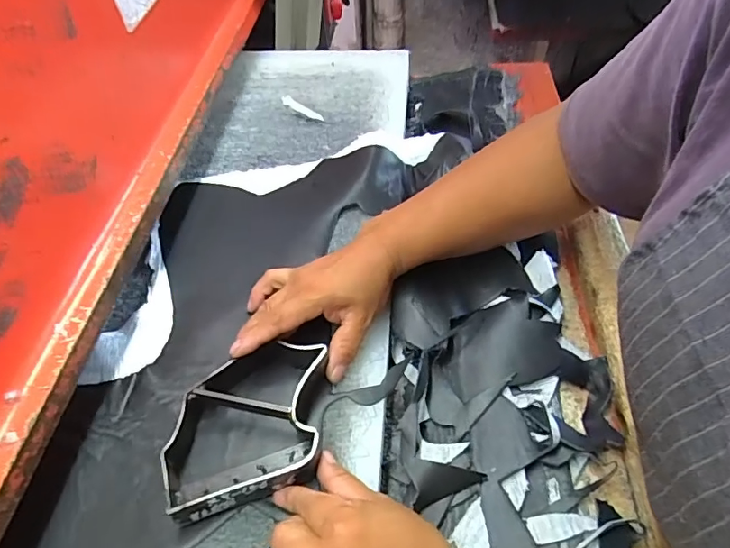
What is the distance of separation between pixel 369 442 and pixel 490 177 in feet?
0.799

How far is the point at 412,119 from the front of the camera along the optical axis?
0.718m

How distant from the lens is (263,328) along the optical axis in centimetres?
39.7

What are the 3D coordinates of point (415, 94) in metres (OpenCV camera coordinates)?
(0.074, -0.264, 0.744)

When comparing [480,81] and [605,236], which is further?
[480,81]

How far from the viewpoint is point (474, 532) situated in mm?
363

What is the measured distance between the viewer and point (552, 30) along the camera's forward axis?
5.561 ft

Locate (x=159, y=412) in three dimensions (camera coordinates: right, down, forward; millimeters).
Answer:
(-165, 111, 407)

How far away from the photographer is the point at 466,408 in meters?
0.421

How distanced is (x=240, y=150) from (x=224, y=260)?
0.181 m

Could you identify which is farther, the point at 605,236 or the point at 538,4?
the point at 538,4

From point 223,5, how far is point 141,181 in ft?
1.447

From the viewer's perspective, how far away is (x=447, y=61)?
2.054 metres

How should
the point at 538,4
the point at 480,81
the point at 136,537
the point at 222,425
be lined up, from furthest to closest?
the point at 538,4, the point at 480,81, the point at 222,425, the point at 136,537

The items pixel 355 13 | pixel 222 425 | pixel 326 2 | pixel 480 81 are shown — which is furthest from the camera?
pixel 355 13

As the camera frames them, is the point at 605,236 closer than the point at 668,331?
No

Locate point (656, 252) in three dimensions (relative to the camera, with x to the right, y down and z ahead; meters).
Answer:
(0.151, -0.011, 0.262)

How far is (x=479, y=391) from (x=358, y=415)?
0.341 ft

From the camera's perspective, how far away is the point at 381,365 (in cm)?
43.0

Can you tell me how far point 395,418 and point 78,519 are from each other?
9.67 inches

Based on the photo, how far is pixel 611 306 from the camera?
436 mm

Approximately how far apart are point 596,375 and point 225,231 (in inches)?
15.28

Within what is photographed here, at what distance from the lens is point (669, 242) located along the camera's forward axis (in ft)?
0.836
